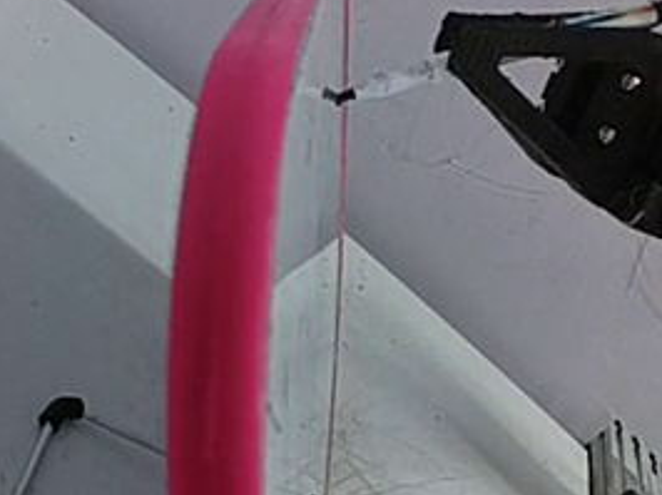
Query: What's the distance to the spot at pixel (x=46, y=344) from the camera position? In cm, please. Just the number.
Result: 42.3
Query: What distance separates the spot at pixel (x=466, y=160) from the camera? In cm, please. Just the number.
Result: 77.1
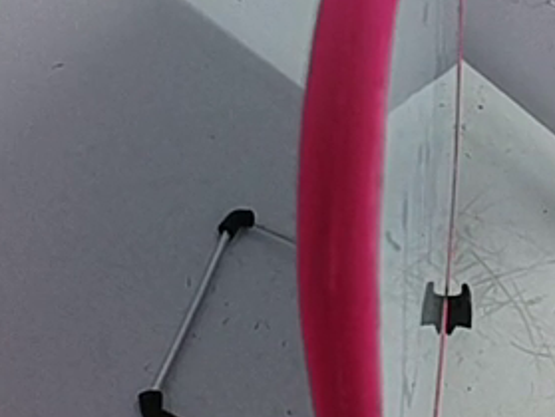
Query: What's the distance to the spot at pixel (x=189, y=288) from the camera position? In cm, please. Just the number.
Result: 37.4
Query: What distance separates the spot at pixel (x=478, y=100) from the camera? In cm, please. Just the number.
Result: 69.2
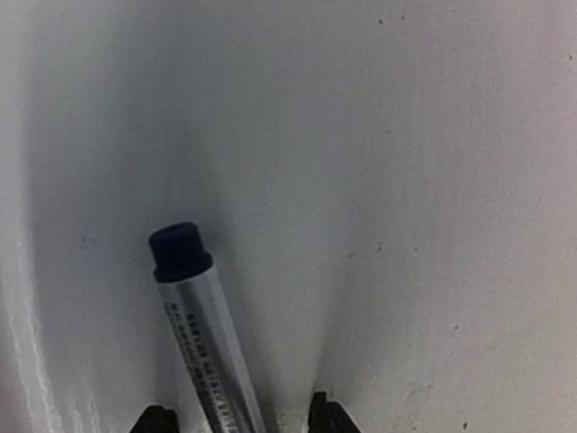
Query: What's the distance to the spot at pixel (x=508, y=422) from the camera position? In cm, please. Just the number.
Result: 11.1
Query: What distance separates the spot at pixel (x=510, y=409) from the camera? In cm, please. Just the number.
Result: 11.0
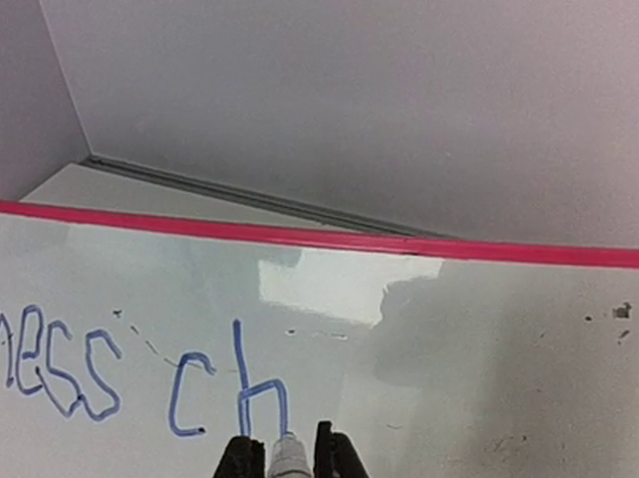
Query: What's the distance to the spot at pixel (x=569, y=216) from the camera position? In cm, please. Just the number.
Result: 51.8
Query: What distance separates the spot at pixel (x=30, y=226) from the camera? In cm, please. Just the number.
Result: 22.9
